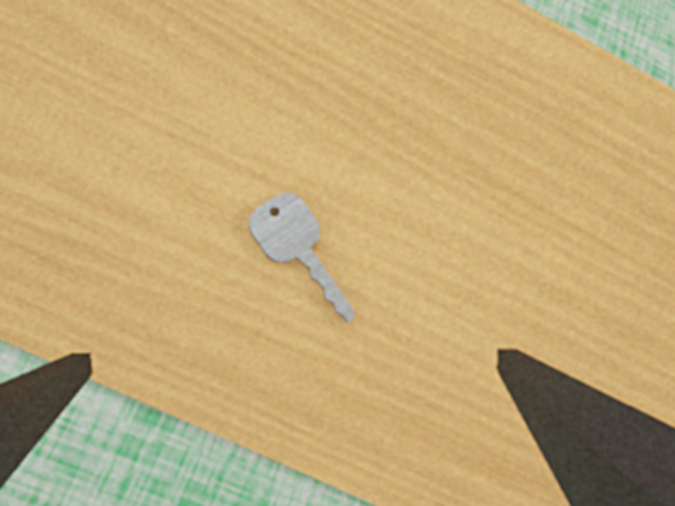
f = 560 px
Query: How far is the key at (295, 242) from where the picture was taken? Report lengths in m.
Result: 0.211 meters
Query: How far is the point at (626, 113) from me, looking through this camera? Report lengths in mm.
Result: 266 millimeters
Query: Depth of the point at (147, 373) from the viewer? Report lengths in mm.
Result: 194 millimeters
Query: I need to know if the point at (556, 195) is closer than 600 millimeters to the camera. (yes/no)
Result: yes
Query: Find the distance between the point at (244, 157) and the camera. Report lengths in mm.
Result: 216 millimeters
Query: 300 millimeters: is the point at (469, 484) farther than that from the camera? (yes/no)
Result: no
